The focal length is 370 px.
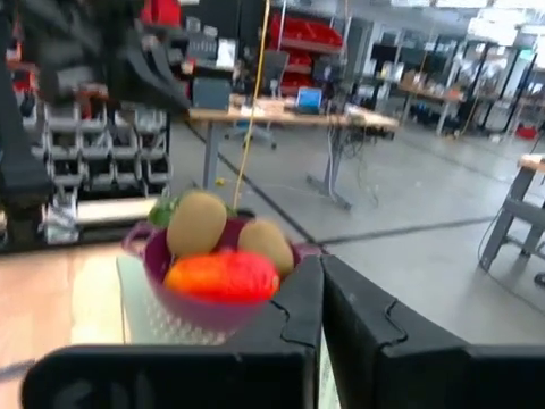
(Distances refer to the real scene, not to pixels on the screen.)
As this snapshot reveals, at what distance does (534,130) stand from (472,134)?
34.53 inches

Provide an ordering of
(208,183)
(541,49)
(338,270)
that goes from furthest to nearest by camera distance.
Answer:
1. (541,49)
2. (208,183)
3. (338,270)

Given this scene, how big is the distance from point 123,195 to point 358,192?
221.8 cm

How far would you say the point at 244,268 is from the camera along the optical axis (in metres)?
0.31

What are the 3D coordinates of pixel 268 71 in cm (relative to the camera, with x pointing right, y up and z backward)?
(-4.1, 140.9, -389.6)

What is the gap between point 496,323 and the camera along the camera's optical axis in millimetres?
2036

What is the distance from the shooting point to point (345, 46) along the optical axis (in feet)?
17.64

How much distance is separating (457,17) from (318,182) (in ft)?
13.11

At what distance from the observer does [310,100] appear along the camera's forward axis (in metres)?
2.84

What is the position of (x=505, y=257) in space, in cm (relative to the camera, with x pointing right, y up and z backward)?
(181.6, -41.2, -279.5)

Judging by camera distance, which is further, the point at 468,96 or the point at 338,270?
the point at 468,96

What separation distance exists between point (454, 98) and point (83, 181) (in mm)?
5753

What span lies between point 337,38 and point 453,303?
426.4cm

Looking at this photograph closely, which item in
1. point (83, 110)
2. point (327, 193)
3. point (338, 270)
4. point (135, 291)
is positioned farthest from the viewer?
point (327, 193)

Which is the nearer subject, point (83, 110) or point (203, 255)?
point (203, 255)

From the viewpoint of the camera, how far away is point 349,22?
531.8 centimetres

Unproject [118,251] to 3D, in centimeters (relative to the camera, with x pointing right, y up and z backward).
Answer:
(-29.4, -9.0, -70.7)

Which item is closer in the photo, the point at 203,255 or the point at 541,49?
the point at 203,255

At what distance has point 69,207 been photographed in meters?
0.78

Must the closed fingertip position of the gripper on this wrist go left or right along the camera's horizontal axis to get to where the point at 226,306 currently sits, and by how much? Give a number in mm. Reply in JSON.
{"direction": "left", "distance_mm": 49}

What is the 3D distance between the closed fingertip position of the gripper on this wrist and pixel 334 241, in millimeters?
2618

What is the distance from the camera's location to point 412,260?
8.448ft

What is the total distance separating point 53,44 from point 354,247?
244.7cm

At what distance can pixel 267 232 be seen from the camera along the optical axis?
37.6 cm

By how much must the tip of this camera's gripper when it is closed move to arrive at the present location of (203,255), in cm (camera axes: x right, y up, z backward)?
(-7.9, -2.9, -24.6)

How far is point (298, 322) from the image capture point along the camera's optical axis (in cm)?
6.5

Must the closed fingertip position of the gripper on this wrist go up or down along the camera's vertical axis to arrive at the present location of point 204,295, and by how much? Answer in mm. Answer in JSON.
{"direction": "down", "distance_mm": 55}
